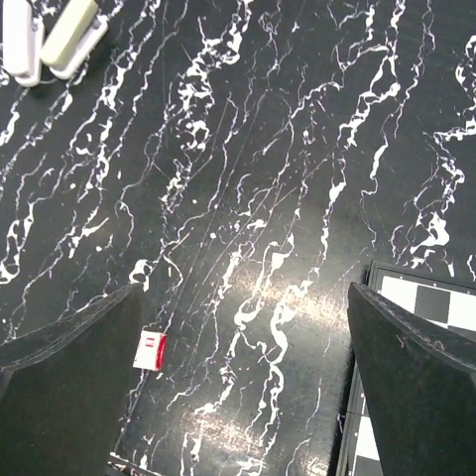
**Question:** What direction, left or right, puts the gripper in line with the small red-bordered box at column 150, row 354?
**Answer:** left

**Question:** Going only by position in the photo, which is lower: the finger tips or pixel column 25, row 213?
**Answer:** the finger tips

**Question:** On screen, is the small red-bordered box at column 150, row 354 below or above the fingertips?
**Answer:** below

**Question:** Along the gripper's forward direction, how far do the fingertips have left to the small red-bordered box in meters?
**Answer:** 0.096

